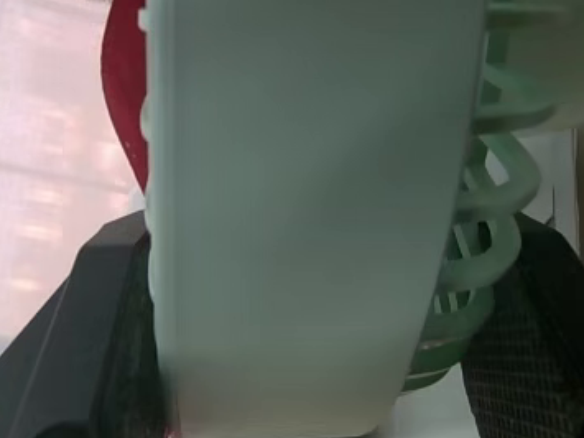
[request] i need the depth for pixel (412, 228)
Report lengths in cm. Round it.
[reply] 6 centimetres.
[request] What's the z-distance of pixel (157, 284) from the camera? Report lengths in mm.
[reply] 65 millimetres.
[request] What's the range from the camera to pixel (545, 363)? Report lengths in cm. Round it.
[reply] 7 centimetres.
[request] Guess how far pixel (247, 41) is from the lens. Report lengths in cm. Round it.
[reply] 6 centimetres.
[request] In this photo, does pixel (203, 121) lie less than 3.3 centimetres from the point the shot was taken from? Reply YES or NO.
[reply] NO.
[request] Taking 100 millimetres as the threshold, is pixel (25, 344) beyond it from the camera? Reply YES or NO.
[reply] NO.
